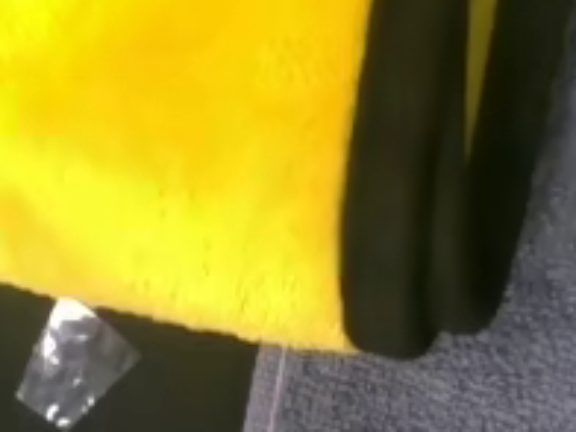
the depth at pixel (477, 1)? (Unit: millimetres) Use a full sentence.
The estimated depth of pixel (477, 1) from the camera is 135 mm.
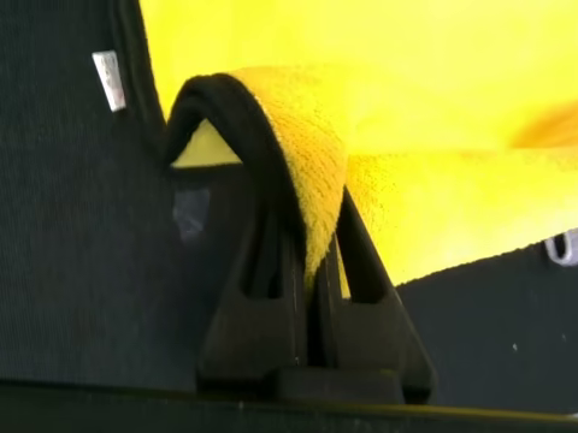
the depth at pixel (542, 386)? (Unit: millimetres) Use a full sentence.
The estimated depth of pixel (542, 386) from the camera is 325 mm.
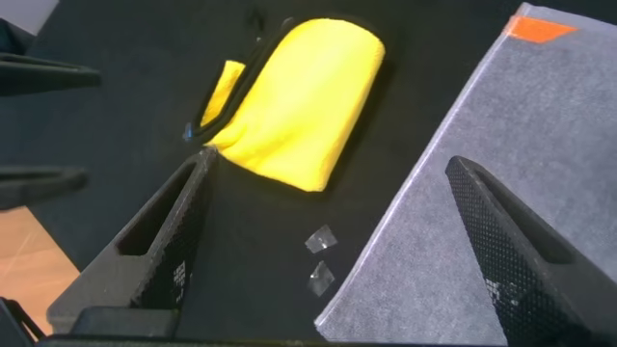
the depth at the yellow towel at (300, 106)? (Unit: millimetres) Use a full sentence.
The estimated depth of the yellow towel at (300, 106) from the camera is 278 mm.
